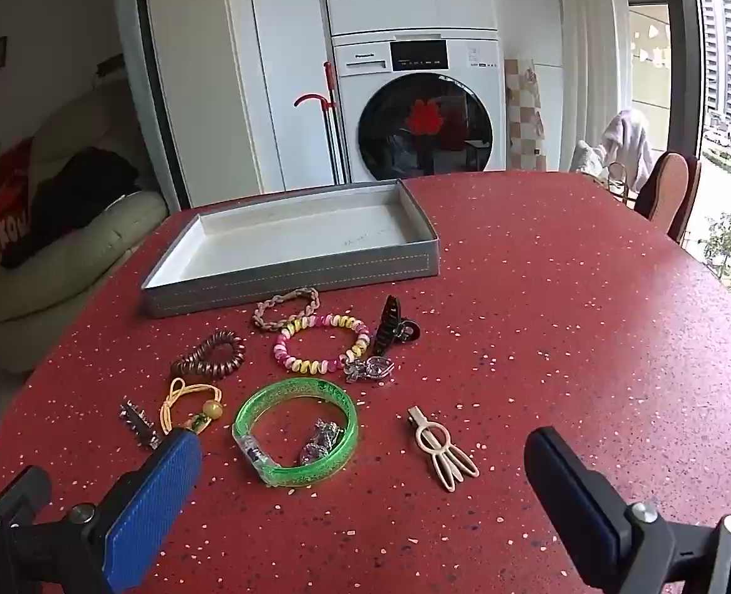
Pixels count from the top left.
Prompt: Is it the case that point (579, 535) lies farther from the camera than point (264, 333)?
Response: No.

Prompt: Give me the range from the camera to point (594, 275). (in millimeters)
Response: 327

Prompt: Which has the larger depth value, point (551, 560) or point (255, 65)?
Response: point (255, 65)

